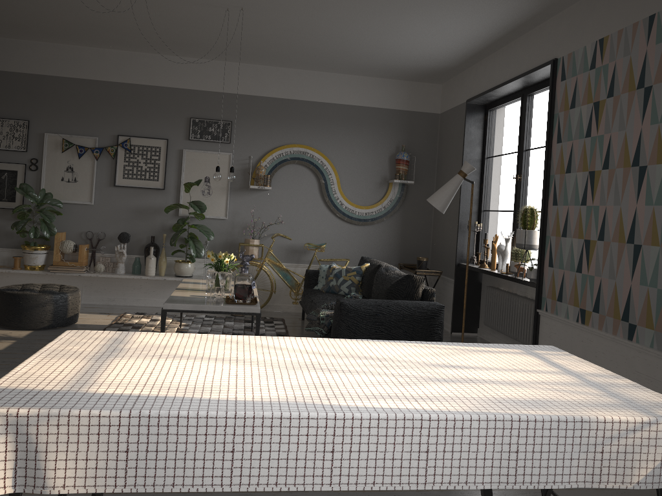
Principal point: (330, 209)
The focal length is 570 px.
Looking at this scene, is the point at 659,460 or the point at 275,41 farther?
the point at 275,41

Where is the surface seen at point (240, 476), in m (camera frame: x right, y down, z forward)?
(-0.21, 0.62, 1.32)

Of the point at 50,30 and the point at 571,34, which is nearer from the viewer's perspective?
the point at 571,34

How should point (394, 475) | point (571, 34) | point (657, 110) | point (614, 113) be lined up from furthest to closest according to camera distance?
point (571, 34)
point (614, 113)
point (657, 110)
point (394, 475)

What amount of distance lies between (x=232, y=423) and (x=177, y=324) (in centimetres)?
472

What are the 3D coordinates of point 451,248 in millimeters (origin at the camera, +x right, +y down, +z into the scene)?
(1398, 457, 6632)

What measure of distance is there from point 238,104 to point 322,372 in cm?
565

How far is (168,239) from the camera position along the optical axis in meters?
6.84

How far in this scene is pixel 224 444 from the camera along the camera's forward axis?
4.32 ft

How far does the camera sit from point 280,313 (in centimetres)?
690

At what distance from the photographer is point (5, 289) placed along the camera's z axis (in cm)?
531

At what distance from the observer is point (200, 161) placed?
6.87 metres

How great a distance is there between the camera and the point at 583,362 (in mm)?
2059

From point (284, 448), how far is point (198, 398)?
25cm

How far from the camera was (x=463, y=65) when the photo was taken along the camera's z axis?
6.38m

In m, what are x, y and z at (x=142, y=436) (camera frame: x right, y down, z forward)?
(-0.42, 0.51, 1.29)

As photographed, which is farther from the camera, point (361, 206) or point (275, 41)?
point (361, 206)

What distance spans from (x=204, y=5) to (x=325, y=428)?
4467 millimetres

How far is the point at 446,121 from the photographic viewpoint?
23.3 ft

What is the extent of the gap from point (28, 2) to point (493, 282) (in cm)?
533

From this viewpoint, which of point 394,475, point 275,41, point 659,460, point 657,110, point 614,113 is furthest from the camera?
point 275,41

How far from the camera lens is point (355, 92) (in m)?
7.18

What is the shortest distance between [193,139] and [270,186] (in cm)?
110
